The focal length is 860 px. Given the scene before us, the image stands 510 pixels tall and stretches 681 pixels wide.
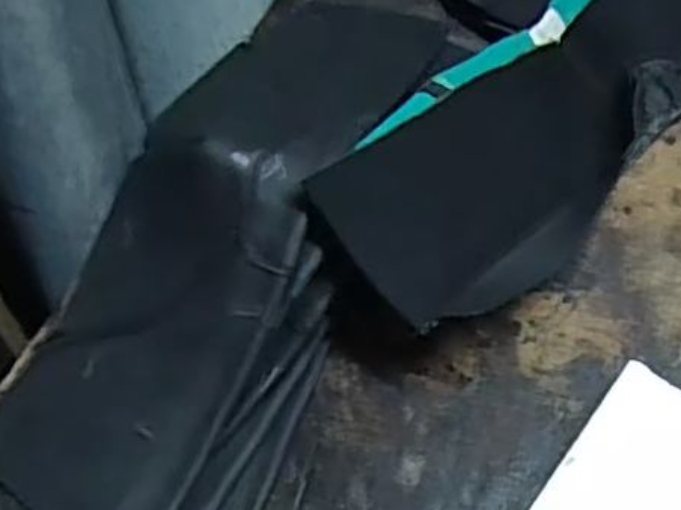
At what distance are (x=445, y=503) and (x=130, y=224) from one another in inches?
6.72

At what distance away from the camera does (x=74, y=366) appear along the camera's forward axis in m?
0.363

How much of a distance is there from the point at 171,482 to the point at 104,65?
1.002 ft

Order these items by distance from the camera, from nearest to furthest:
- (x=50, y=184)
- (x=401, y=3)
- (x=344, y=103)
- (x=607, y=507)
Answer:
1. (x=607, y=507)
2. (x=344, y=103)
3. (x=401, y=3)
4. (x=50, y=184)

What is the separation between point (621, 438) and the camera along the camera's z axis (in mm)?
316

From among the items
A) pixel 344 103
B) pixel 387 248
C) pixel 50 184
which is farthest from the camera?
pixel 50 184

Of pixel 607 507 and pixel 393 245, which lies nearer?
pixel 607 507

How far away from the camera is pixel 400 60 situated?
16.84 inches

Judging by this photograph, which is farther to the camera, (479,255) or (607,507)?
(479,255)

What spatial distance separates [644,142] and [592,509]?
0.201 m

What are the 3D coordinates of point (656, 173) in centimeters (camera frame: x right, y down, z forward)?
(15.5, -4.1, 41.0)

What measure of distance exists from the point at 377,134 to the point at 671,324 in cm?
15.2

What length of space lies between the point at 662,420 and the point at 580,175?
0.431 ft

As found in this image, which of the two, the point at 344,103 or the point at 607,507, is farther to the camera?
the point at 344,103

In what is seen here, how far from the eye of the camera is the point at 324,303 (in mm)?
361

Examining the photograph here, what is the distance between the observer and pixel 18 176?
1.895 feet

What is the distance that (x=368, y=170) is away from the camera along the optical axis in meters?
0.355

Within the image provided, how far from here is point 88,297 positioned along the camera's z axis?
37.5cm

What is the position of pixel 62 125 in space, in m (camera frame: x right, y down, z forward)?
(-0.159, -0.074, 0.560)

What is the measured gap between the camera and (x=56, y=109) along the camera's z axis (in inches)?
21.75

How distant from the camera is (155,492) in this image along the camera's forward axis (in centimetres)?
33.4

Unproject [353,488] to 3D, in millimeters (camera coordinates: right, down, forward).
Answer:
(6, 96, 352)

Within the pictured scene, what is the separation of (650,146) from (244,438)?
24.1 cm
